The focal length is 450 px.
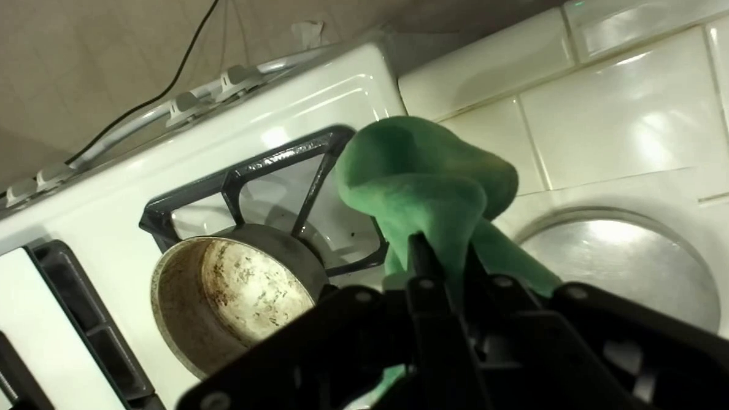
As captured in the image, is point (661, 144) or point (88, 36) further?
point (88, 36)

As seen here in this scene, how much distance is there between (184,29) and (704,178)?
156.8 centimetres

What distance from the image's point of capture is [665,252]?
0.325 m

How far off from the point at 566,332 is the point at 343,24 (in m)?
1.359

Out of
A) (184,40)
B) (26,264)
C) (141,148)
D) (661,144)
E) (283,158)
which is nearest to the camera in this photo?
(661,144)

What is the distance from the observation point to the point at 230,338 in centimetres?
45.2

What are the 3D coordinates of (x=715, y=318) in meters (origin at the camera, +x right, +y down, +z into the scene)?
(0.251, 0.081, 0.324)

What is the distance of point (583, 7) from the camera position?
296 millimetres

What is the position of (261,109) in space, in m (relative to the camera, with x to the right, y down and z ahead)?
(-0.090, -0.083, 0.392)

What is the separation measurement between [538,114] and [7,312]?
66.3cm

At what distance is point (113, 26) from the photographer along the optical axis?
1597 mm

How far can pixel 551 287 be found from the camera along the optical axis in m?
0.157

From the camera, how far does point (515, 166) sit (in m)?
0.343

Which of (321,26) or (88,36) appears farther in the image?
(88,36)

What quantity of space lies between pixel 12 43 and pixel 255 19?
1.124 m

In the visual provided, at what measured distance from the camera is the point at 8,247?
0.589 meters

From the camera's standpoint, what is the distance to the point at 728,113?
28.9 cm

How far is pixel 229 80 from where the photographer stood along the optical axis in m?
0.452

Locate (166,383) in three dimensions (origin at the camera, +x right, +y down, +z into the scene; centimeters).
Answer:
(-25.6, 23.1, 57.8)

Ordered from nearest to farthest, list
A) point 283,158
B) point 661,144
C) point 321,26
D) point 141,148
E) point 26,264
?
point 661,144 < point 283,158 < point 141,148 < point 26,264 < point 321,26

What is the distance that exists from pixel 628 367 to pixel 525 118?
0.251m

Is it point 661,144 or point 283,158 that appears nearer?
point 661,144

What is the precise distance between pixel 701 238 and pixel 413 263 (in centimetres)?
27.8
